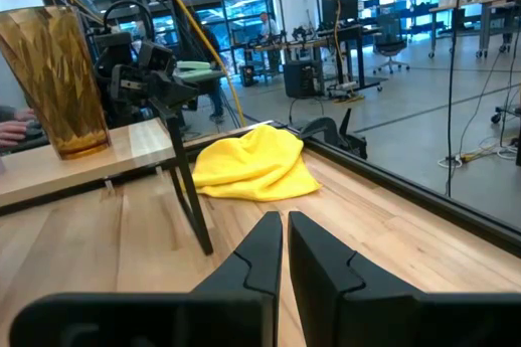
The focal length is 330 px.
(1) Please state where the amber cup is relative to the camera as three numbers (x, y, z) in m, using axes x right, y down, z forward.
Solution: (-0.216, -0.091, 0.343)
